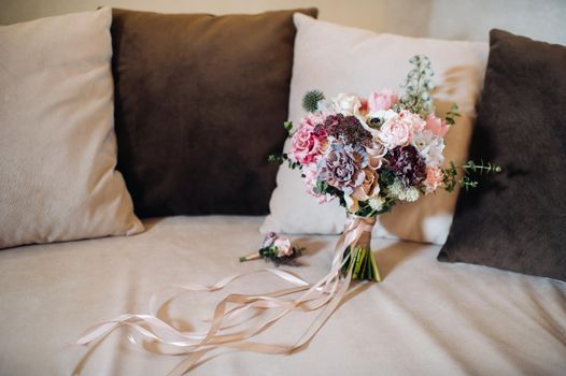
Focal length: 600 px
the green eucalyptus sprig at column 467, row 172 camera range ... 1.19m
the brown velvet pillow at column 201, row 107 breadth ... 0.45m
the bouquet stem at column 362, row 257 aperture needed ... 0.06m
